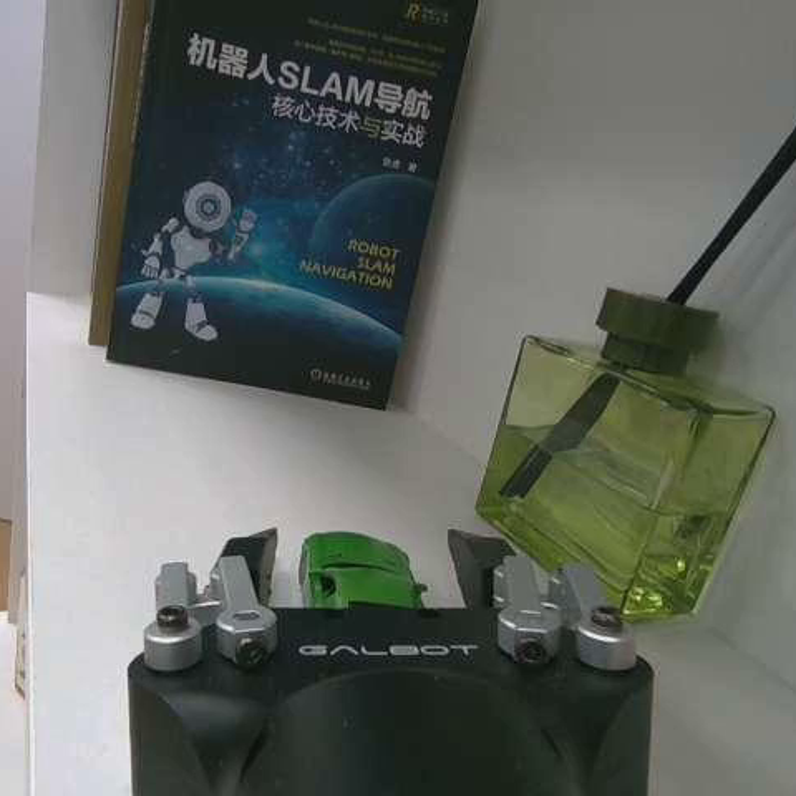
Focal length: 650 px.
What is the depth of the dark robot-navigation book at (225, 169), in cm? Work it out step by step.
Actual size ≈ 20.8 cm
Opposite edges: (108, 149), (434, 206)
Apparent size = √((434 − 108)² + (206 − 149)²) = 331 px
Distance from the camera = focal length × actual size / apparent size = 650 × 20.8 / 331 = 40.8 cm
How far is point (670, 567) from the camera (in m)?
0.234
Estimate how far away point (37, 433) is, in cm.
29.5
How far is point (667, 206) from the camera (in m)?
0.271
